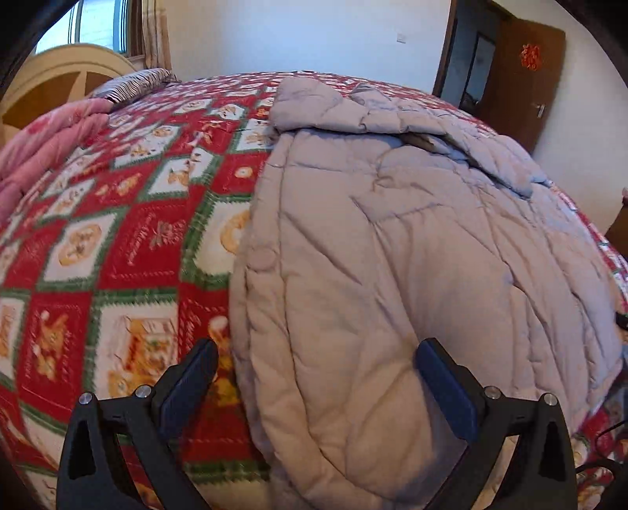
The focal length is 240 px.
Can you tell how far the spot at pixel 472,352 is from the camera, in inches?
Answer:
The spot at pixel 472,352 sits about 3.6 in away.
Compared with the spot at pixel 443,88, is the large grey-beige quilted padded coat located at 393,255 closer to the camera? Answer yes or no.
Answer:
yes
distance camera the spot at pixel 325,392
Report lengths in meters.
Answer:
The depth is 0.083 m.
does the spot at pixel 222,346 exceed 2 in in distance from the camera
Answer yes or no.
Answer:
yes
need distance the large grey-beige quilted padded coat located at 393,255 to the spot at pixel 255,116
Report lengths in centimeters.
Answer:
38.1 cm
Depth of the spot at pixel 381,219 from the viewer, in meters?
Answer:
About 0.140 m from the camera.
